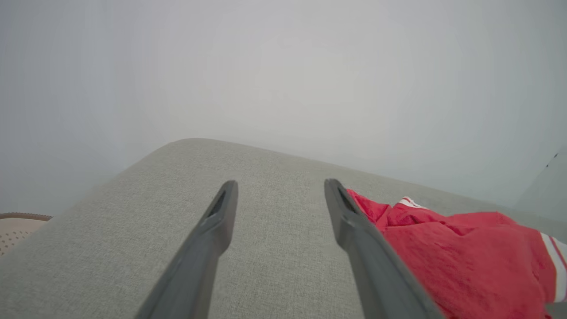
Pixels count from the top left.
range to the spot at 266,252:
25 cm
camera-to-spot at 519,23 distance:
46 cm
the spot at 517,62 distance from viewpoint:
50 cm
